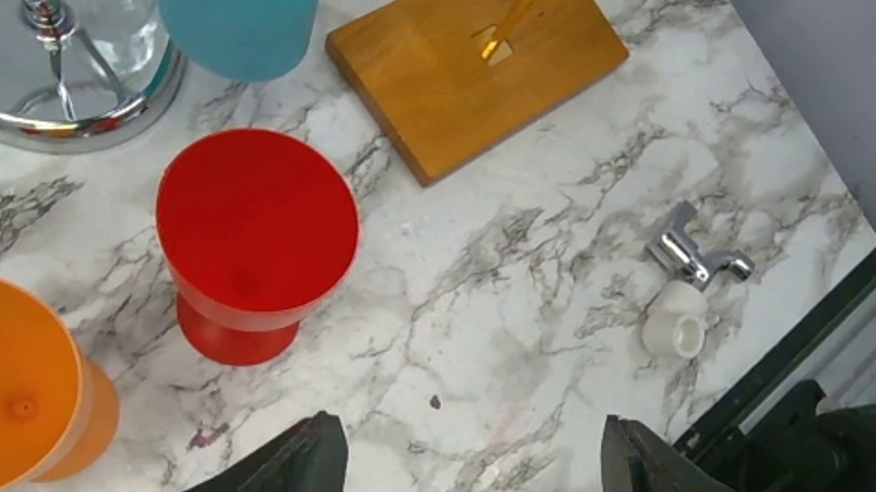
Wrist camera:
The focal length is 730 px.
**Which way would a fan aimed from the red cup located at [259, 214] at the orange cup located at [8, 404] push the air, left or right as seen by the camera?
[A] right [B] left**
B

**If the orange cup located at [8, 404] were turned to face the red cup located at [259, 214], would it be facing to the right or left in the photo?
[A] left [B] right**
B

